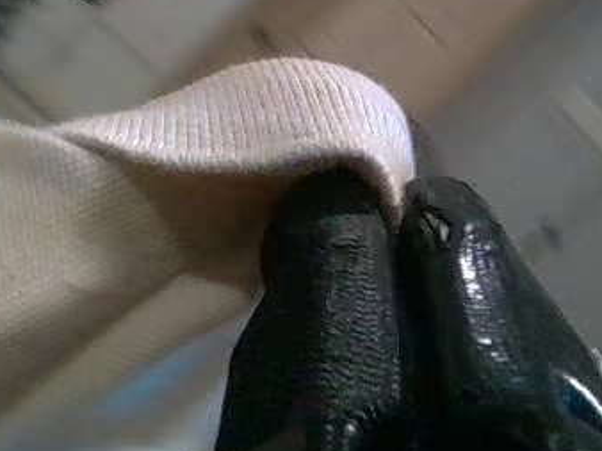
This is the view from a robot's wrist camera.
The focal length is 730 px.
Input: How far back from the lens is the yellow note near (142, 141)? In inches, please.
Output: No yellow note visible
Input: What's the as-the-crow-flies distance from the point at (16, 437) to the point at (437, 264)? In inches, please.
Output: 2.4
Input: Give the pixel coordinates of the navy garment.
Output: No navy garment in this image
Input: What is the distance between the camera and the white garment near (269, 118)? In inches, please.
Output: 3.3
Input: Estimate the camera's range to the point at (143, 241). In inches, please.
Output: 3.6
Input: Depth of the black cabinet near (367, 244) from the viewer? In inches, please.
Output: No black cabinet visible
